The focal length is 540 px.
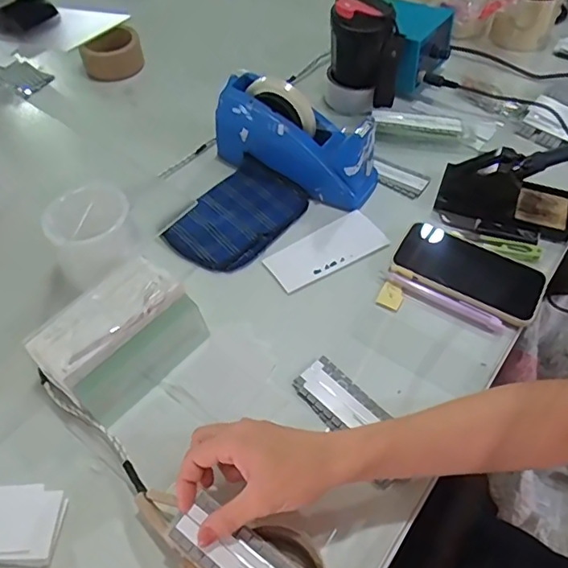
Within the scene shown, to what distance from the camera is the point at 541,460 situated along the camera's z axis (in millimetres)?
413

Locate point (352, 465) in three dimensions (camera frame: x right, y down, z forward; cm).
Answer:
(5.1, 13.4, 39.6)

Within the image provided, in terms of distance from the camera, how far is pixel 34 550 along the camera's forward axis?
0.433 metres

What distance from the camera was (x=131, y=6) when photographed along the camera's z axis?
1027mm

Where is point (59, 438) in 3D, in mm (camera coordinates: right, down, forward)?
(-207, 143, 498)

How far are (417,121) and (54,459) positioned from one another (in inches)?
24.32

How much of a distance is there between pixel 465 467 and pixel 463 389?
12.7 cm

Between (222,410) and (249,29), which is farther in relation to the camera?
(249,29)

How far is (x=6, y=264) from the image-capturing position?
632 mm

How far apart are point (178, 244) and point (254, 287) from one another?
0.113 meters

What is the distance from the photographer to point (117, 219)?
0.558 meters

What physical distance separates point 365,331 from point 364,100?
37.5 cm

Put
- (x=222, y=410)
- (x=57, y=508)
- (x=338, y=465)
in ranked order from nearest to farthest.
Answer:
(x=338, y=465)
(x=57, y=508)
(x=222, y=410)

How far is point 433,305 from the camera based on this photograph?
59.1cm

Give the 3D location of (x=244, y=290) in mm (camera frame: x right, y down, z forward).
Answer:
(-43, 8, 595)

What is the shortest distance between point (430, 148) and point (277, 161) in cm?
21.9

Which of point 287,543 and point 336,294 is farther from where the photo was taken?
point 336,294

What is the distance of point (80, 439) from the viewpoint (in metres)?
0.498

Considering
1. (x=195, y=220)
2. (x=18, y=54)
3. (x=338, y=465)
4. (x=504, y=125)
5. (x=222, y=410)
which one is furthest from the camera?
(x=18, y=54)

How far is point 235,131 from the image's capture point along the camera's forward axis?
0.693 m

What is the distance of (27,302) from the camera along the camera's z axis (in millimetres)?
628

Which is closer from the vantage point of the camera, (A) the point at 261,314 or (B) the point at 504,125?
(A) the point at 261,314

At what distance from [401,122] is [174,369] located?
466mm
